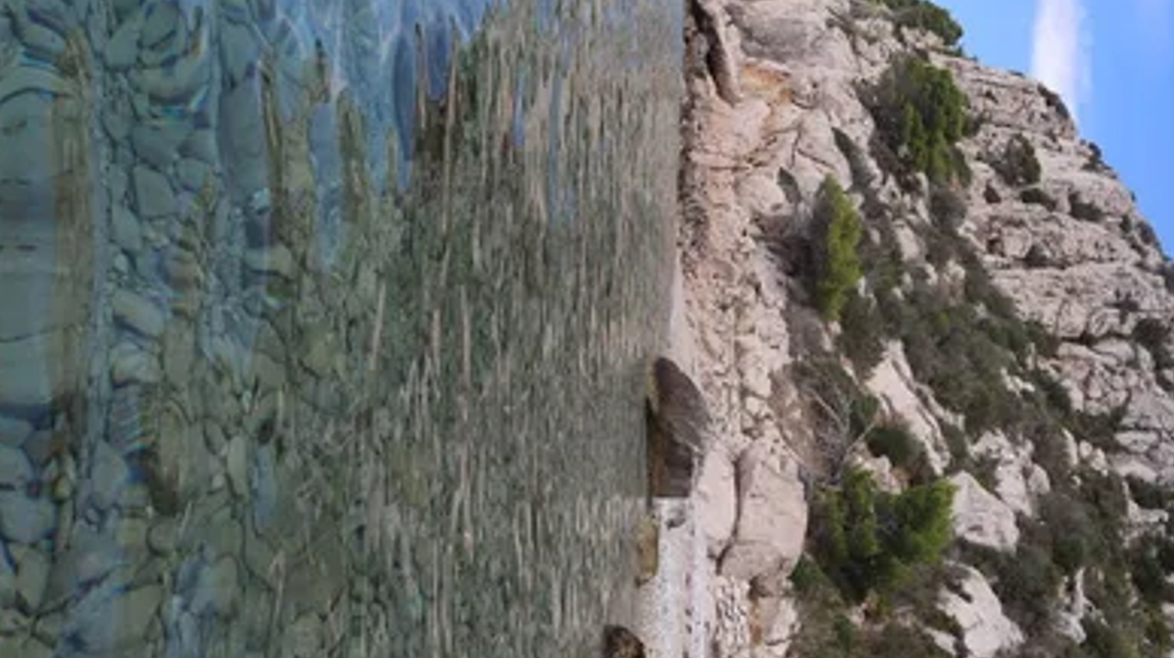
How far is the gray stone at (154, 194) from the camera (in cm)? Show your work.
Endpoints: (147, 167), (147, 218)
Actual size ≈ 11.4 cm
Size in pixels = 218 - 167 = 51 px
Focal length ≈ 1150 px
Depth = focal length × actual size / size in pixels = 1150 × 11.4 / 51 = 257.1 cm
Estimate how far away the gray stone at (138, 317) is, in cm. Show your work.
Endpoints: (111, 297), (163, 331)
Actual size ≈ 13.3 cm
Size in pixels = √((163 - 111)² + (331 - 297)²) = 62 px
Depth = focal length × actual size / size in pixels = 1150 × 13.3 / 62 = 246.7 cm
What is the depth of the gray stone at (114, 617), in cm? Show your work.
Endpoints: (68, 625), (153, 616)
Actual size ≈ 17.1 cm
Size in pixels = √((153 - 68)² + (625 - 616)²) = 85 px
Depth = focal length × actual size / size in pixels = 1150 × 17.1 / 85 = 231.4 cm
